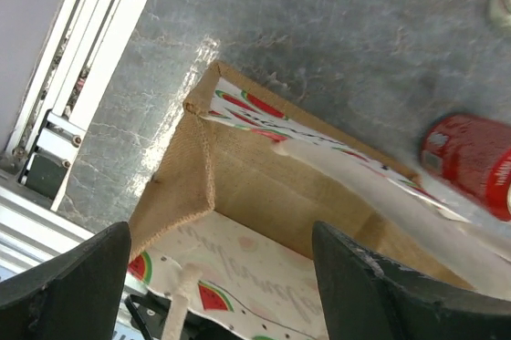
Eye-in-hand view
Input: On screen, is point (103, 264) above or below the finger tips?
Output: below
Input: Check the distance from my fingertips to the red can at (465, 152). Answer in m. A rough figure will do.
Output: 0.23
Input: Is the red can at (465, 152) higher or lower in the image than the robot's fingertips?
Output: higher
